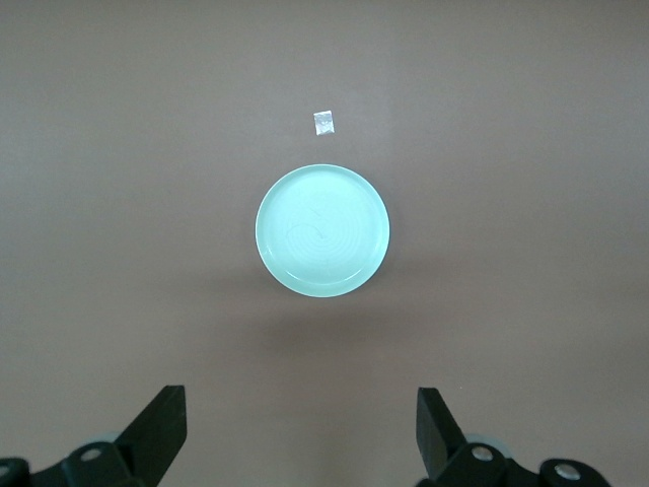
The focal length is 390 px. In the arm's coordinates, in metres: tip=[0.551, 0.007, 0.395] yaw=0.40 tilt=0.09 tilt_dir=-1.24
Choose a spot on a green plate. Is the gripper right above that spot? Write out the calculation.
Green plate: pixel (322, 223)
Going straight down, the gripper lands at: (322, 241)
Gap right in the image ≈ 0.002 m
Gap up in the image ≈ 0.024 m
Image right, in the arm's axes = (cos(yaw), sin(yaw)) = (cos(0.40), sin(0.40)) = (0.921, 0.389)
Image up, in the arm's axes = (-sin(yaw), cos(yaw)) = (-0.389, 0.921)
Move = gap right · image right + gap up · image up = 0.002 · (0.921, 0.389) + 0.024 · (-0.389, 0.921) = (-0.007, 0.023) m
Target = tip + move = (0.551, 0.007) + (-0.007, 0.023) = (0.544, 0.030) m
Distance to move = √((-0.007)² + 0.023²) = 0.024 m
Lined up (within 0.02 m)? 0.024 ≥ 0.02, so no
